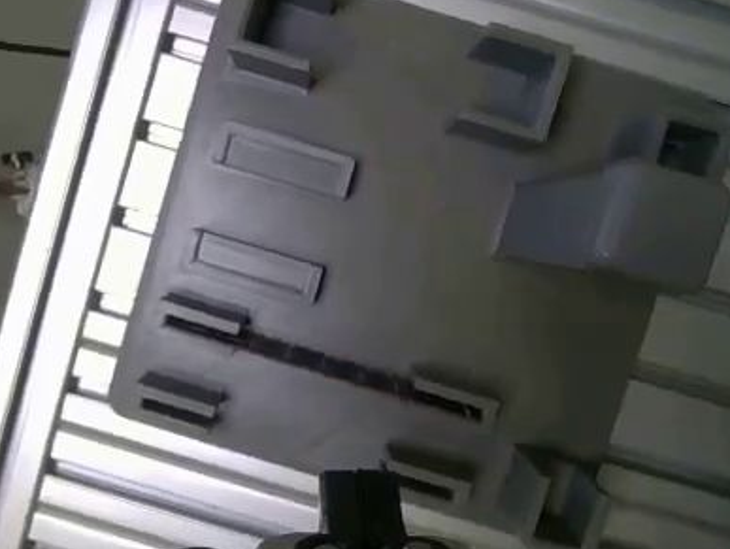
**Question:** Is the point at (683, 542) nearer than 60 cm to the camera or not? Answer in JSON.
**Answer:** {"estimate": true}

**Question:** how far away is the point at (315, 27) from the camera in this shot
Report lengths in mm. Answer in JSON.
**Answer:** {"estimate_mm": 316}

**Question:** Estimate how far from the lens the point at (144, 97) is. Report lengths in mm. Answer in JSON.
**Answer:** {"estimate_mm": 320}

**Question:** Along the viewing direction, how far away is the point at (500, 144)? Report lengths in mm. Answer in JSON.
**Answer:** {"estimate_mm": 316}

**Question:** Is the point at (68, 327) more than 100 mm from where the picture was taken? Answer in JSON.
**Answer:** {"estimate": true}

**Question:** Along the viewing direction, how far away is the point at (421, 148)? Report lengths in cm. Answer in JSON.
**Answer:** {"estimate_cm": 32.1}

